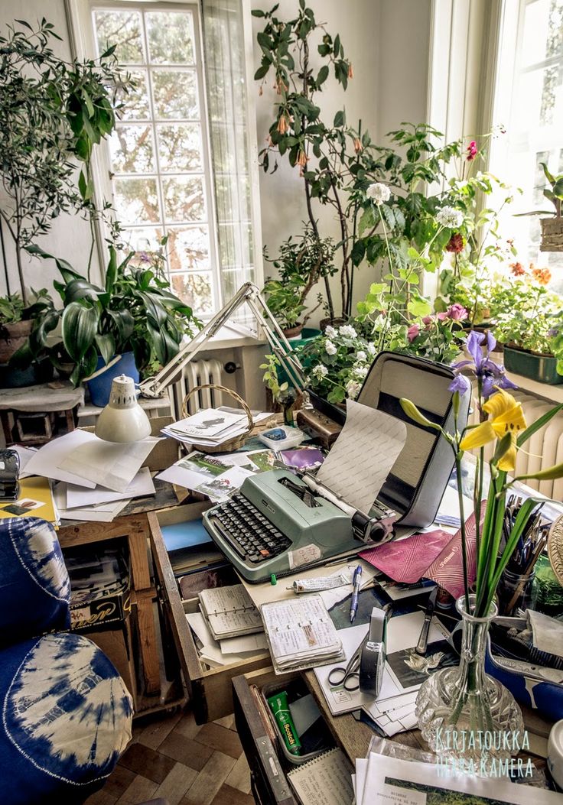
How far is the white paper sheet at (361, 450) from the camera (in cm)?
120.6
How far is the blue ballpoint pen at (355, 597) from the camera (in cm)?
103.4
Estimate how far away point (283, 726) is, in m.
0.900
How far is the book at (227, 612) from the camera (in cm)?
108.0
